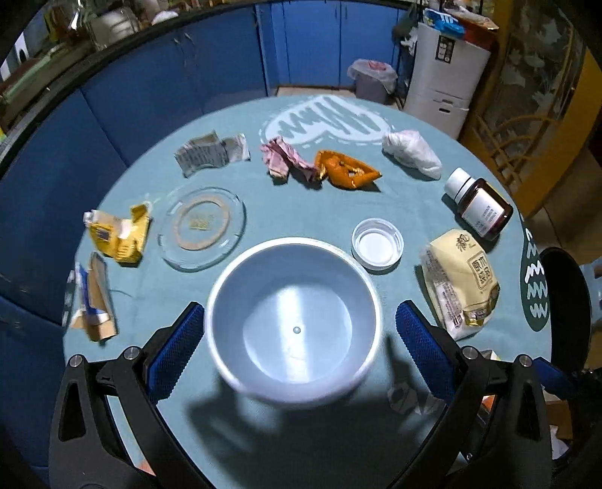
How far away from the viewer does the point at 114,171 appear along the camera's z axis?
36.7 centimetres

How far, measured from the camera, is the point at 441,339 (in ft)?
0.237

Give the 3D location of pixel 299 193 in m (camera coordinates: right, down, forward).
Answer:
(0.000, -0.044, 0.205)

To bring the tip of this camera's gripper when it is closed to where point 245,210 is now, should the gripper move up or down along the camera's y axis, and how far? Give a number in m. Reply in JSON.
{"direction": "up", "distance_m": 0.062}

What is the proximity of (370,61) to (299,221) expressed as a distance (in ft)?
5.236

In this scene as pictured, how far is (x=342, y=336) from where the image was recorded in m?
0.128

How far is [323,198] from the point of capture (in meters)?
0.201

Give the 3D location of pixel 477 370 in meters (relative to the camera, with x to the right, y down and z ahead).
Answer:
(0.060, 0.044, 0.052)

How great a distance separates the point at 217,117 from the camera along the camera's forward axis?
28.4cm

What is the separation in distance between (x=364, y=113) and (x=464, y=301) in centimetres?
26.0

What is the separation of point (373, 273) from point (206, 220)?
14.7 centimetres

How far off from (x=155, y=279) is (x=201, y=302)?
52 mm

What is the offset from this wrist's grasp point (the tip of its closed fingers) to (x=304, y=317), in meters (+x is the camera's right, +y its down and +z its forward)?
(0.003, 0.012, 0.008)

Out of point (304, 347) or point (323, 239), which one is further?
point (323, 239)

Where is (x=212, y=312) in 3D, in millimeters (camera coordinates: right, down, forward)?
(-43, 34, 104)

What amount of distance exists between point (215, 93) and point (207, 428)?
939mm

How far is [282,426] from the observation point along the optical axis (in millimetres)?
115

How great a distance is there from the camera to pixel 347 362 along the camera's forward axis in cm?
11.3

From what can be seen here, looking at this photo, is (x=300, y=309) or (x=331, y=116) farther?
(x=331, y=116)

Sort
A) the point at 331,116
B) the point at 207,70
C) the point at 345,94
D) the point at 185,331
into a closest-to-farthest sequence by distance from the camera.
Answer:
1. the point at 185,331
2. the point at 331,116
3. the point at 207,70
4. the point at 345,94

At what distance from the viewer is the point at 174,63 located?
0.438 metres

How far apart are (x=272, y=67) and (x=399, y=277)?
5.364ft

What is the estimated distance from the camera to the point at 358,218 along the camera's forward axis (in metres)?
0.189

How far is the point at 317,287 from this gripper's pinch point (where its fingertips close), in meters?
0.015

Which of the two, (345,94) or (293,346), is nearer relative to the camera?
(293,346)

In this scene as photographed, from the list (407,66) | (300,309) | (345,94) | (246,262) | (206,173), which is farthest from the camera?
(345,94)

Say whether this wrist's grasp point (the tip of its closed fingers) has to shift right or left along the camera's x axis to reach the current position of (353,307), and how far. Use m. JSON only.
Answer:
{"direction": "right", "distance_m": 0.030}
